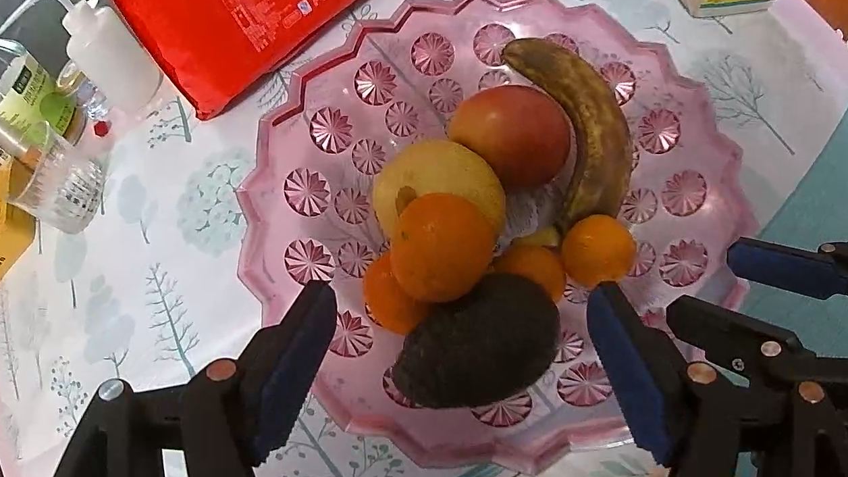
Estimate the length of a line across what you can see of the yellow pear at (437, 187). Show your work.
Physical size ≈ 6.8 cm
Endpoints: (372, 189), (501, 186)
Apparent size = √((501 - 372)² + (189 - 186)²) = 129 px
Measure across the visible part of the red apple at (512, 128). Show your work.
Physical size ≈ 6.5 cm
Endpoints: (474, 94), (560, 172)
Apparent size = √((560 - 474)² + (172 - 94)²) = 116 px
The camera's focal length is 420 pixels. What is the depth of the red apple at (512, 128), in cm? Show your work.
Distance from the camera = focal length · physical size / apparent size = 420 · 6.5 / 116 = 23.5 cm
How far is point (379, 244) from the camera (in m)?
0.243
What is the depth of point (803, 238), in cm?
23.8
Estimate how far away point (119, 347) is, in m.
0.223
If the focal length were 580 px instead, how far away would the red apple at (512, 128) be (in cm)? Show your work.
Distance from the camera = focal length · physical size / apparent size = 580 · 6.5 / 116 = 32.5 cm
